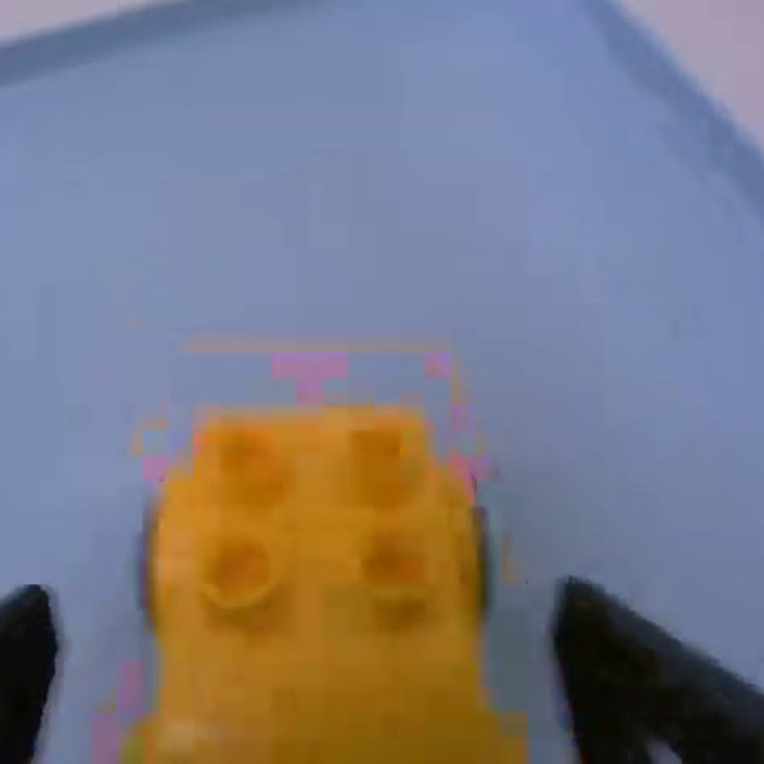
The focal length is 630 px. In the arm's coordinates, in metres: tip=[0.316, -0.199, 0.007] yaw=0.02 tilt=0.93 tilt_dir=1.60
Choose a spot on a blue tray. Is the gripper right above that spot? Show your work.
Blue tray: pixel (20, 222)
Going straight down, the gripper lands at: (306, 642)
Offset right in the image: about -0.083 m
Offset up in the image: about 0.115 m
Image right, in the arm's axes = (cos(yaw), sin(yaw)) = (cos(0.02), sin(0.02)) = (1.000, 0.020)
Image up, in the arm's axes = (-sin(yaw), cos(yaw)) = (-0.020, 1.000)
Move = offset right * image right + offset up * image up = -0.083 * (1.000, 0.020) + 0.115 * (-0.020, 1.000) = (-0.085, 0.113) m
Target = tip + move = (0.316, -0.199) + (-0.085, 0.113) = (0.231, -0.086) m
Distance to move = sqrt((-0.085)^2 + 0.113^2) = 0.141 m
Lined up (within 0.02 m)? 0.141 >= 0.02, so no
